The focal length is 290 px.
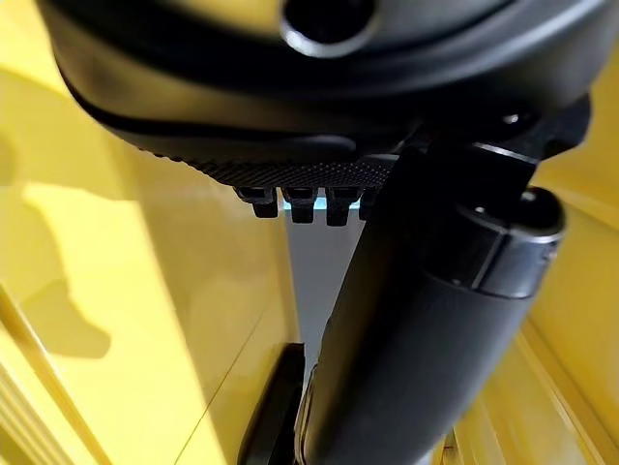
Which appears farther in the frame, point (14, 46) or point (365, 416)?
point (14, 46)

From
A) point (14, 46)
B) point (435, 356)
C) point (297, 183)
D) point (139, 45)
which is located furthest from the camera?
point (14, 46)

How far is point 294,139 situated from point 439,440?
0.296 feet

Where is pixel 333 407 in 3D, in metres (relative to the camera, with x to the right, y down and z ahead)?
(0.002, 0.047, 0.085)

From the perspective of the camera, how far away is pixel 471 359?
0.222ft

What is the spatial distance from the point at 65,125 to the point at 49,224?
0.051 m

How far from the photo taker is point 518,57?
0.043 m

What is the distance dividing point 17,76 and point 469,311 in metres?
0.202

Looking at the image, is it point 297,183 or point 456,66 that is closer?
point 456,66

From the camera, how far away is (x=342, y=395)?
8.2 centimetres

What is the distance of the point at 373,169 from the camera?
8.2 cm

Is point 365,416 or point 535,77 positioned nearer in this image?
point 535,77

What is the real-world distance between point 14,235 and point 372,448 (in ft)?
0.563

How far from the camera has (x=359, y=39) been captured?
0.043 m

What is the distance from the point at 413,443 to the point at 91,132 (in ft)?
0.691

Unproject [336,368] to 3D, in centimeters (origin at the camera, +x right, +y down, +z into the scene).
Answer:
(0.3, 3.5, 8.3)

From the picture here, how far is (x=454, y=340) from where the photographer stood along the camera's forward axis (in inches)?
2.60

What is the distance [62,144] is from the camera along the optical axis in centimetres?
14.8

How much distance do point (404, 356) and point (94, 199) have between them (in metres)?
0.190

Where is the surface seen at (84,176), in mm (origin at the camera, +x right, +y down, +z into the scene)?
(-133, -38, 162)

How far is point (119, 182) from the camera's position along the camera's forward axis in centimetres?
18.6

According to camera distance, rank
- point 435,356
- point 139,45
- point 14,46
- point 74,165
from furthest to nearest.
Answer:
point 74,165, point 14,46, point 435,356, point 139,45

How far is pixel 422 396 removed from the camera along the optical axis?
7.5 cm
